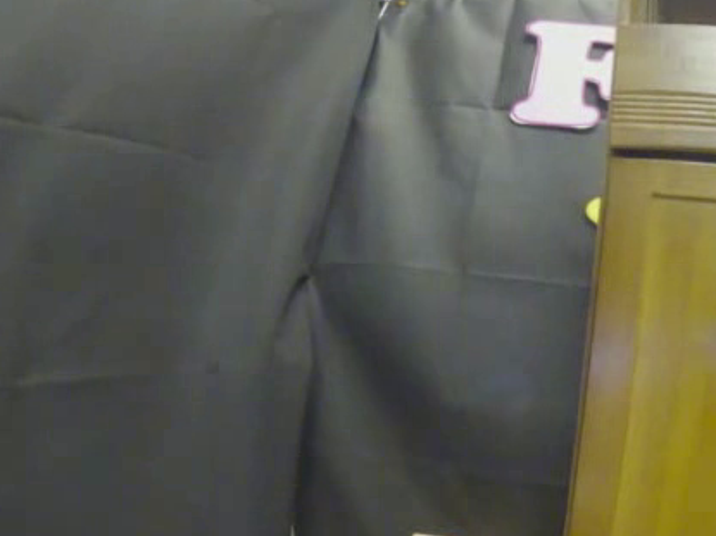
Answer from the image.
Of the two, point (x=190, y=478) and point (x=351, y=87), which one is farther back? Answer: point (x=351, y=87)
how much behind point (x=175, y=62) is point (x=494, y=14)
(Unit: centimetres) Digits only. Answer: 32.3
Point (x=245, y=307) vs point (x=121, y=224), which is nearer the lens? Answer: point (x=121, y=224)
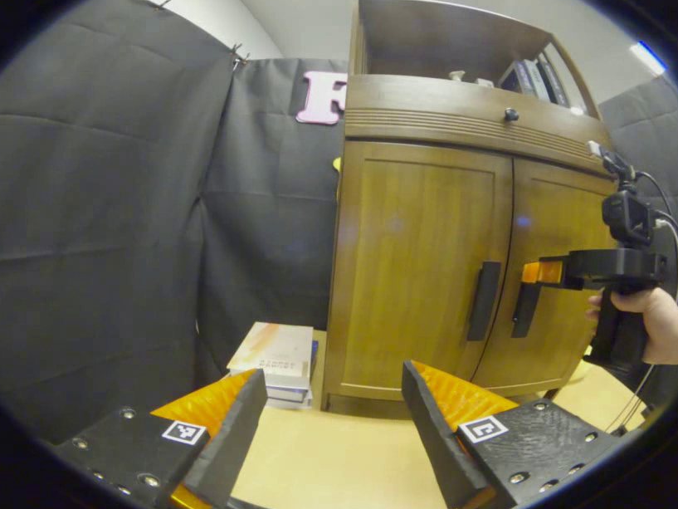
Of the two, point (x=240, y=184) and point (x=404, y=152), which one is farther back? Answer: point (x=240, y=184)
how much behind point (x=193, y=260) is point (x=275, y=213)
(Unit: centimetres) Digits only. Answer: 12.8
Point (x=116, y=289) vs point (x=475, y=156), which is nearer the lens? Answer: point (x=475, y=156)
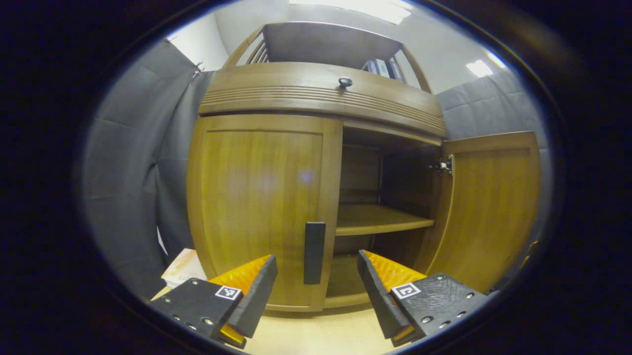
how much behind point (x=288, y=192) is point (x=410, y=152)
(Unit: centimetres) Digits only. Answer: 19.0
